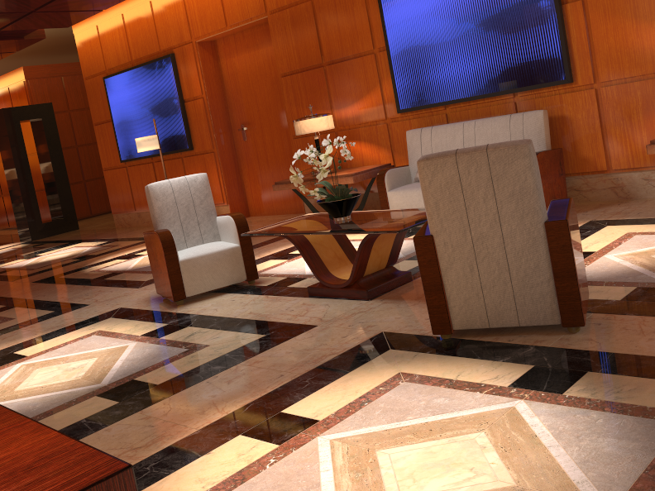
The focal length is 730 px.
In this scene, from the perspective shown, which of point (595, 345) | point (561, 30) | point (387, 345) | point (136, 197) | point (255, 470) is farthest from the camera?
point (136, 197)

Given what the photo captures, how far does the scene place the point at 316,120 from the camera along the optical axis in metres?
8.03

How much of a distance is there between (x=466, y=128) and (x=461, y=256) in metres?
3.96

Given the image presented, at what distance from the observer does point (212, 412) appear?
3.42m

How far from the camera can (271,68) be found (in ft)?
32.2

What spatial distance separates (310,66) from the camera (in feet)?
29.1

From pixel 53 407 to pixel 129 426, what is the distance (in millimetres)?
708

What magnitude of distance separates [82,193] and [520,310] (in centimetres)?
1419

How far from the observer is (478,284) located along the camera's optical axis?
366 cm

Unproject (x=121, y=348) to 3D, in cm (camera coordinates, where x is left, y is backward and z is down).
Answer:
(135, -480, 67)

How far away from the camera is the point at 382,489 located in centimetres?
248

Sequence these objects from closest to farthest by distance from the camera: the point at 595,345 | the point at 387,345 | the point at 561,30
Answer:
the point at 595,345 → the point at 387,345 → the point at 561,30

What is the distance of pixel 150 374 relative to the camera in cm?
413

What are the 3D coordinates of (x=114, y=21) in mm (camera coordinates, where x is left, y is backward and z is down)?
(3405, -11366, -3573)

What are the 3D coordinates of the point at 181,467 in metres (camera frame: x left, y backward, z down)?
(0.57, -2.90, 0.86)

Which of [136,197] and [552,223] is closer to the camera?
[552,223]

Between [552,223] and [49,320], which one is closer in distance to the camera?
[552,223]

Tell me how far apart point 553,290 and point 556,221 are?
346 mm

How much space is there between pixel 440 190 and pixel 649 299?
4.24ft

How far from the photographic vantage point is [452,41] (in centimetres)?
741

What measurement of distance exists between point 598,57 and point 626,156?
0.92 m

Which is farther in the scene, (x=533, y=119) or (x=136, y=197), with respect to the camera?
(x=136, y=197)

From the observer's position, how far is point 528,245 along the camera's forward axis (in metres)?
3.50
